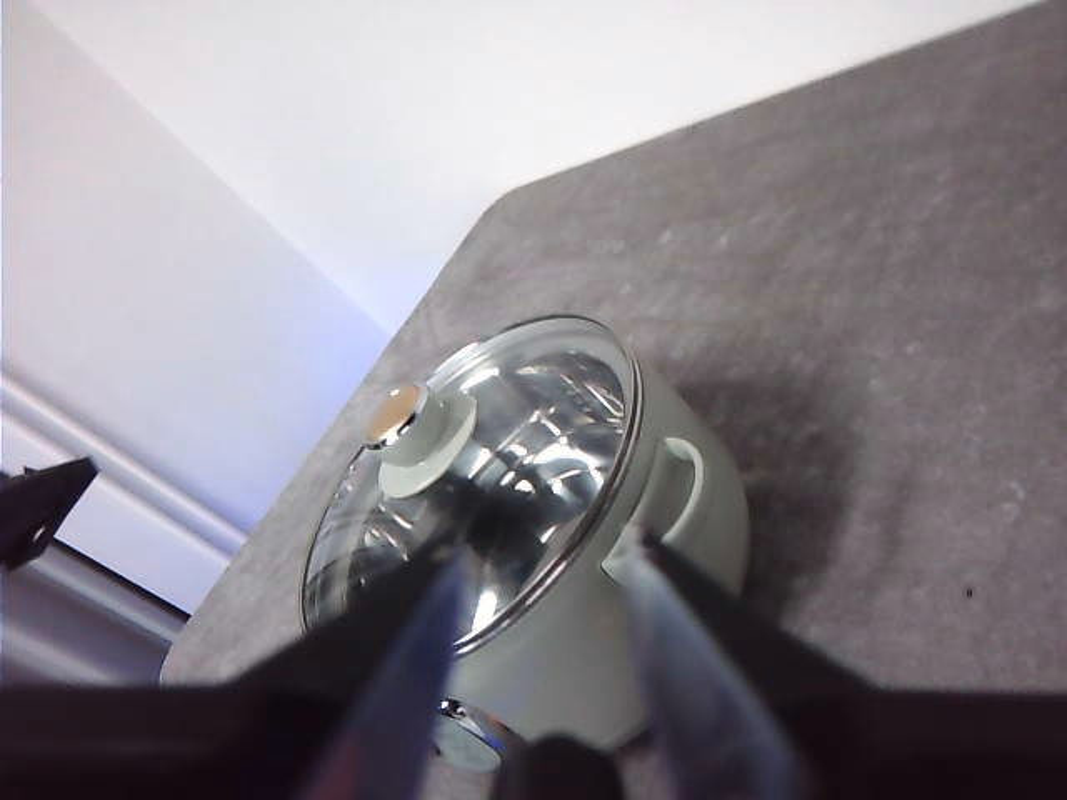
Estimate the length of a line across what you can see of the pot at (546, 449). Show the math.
Real size ~ 17.5 cm
Opposite edges: (382, 405), (626, 635)
Apparent size = sqrt((626 - 382)**2 + (635 - 405)**2) = 335 px
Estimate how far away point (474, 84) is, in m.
0.984
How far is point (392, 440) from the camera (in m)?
0.391
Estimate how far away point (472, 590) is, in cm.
49.1
